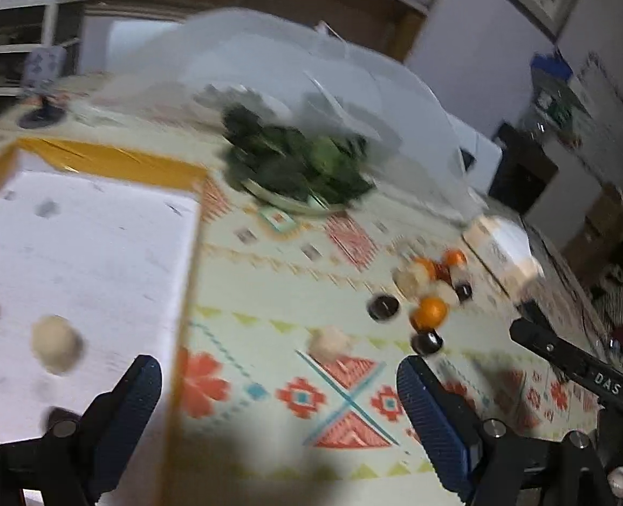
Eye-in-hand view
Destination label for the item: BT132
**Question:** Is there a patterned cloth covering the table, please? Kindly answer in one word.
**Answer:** Yes

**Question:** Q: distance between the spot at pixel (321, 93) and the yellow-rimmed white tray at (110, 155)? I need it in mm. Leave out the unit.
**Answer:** 404

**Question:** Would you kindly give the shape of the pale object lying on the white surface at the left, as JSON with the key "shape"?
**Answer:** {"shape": "round"}

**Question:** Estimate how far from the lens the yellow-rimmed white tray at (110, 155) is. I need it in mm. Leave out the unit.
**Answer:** 278

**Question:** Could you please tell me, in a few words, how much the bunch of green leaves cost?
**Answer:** The photo can't show that.

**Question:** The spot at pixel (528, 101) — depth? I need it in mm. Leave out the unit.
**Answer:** 1417

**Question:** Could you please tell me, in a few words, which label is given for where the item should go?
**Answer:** Label BT132

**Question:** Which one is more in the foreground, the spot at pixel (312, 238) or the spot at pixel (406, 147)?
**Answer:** spot at pixel (312, 238)

